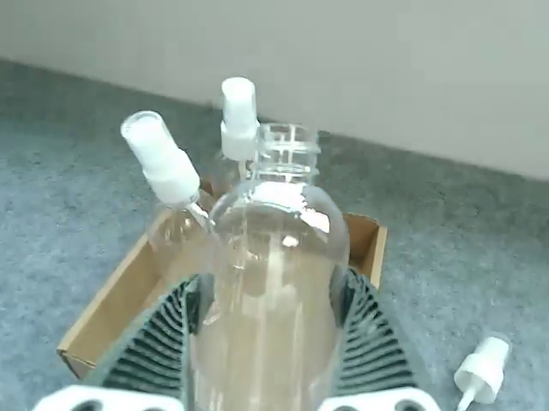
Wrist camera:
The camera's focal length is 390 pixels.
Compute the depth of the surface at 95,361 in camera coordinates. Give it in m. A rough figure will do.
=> 0.23 metres
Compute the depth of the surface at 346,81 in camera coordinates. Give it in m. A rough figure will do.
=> 0.39 metres
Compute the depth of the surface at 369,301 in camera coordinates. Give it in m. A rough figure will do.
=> 0.11 metres
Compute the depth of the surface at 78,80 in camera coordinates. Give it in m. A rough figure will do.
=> 0.49 metres
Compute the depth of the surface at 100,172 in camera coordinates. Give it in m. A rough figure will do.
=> 0.36 metres
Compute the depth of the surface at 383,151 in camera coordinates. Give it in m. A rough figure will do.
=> 0.41 metres
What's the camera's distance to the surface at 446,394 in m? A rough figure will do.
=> 0.24 metres
